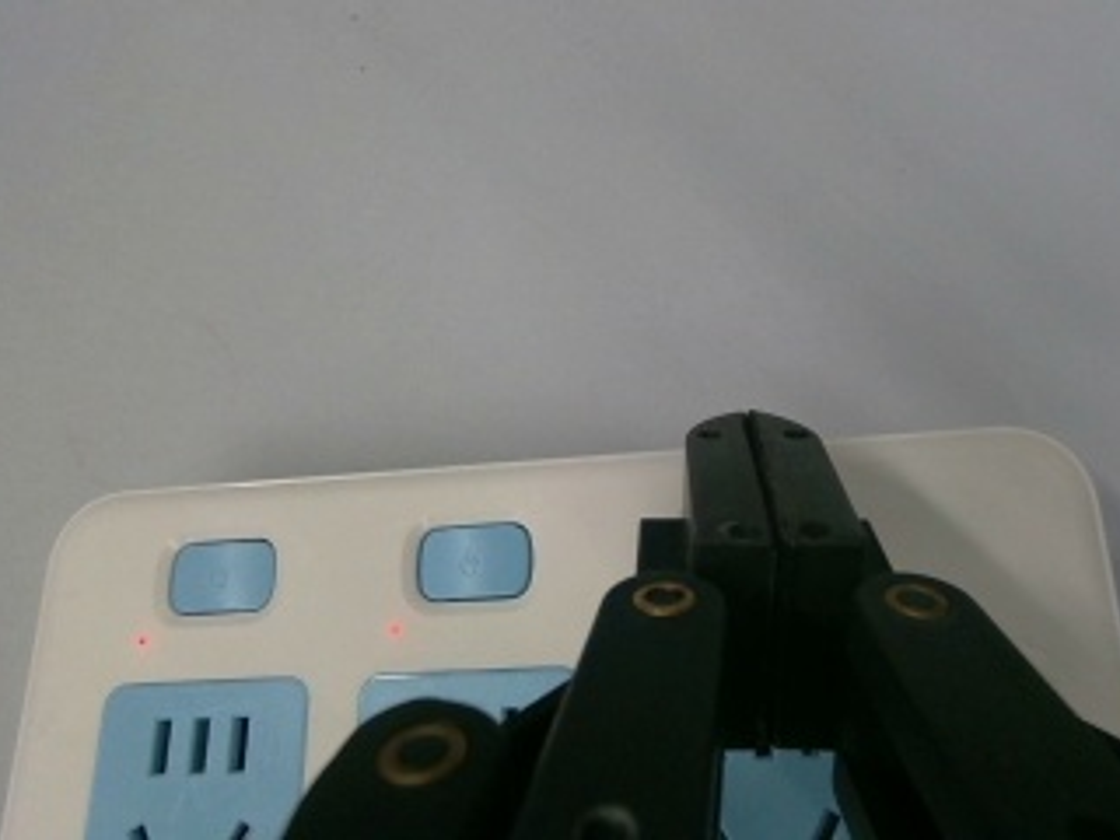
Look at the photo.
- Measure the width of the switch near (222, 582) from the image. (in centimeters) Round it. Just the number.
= 1
